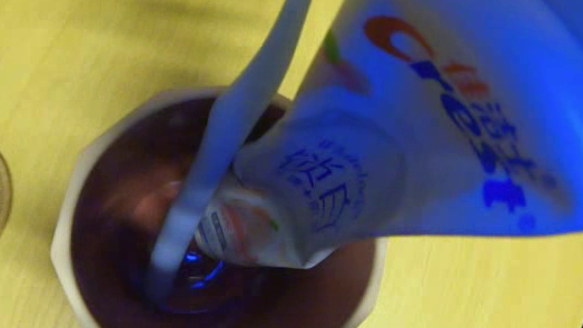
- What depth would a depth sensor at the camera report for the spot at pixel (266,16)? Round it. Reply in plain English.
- Its depth is about 0.25 m.
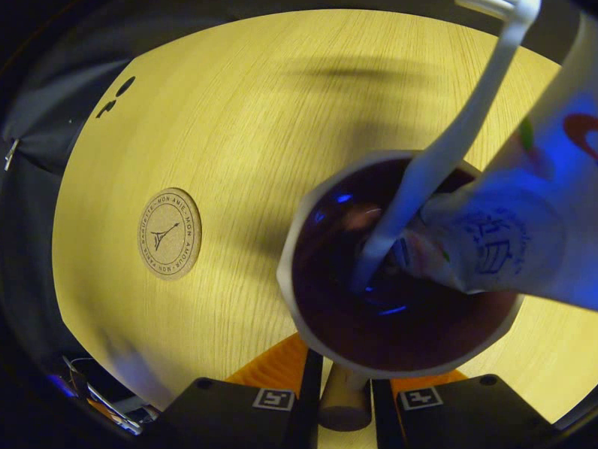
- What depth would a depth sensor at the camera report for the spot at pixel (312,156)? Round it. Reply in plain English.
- Its depth is about 0.18 m.
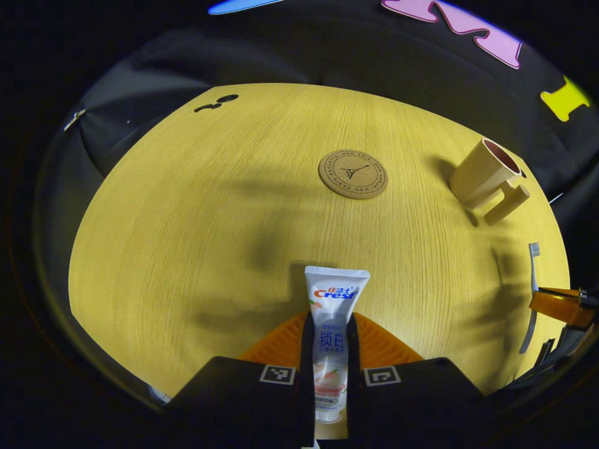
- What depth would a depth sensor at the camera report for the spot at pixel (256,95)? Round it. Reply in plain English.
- Its depth is about 0.37 m.
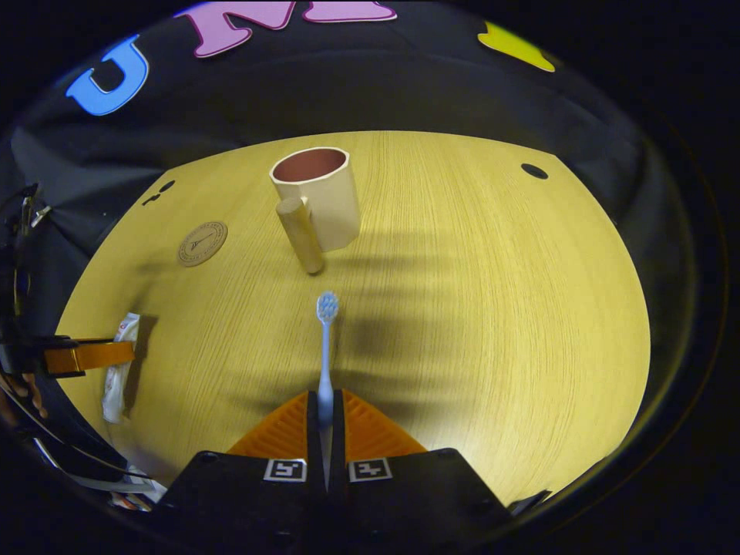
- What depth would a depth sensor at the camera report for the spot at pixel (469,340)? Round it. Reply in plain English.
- Its depth is about 0.20 m.
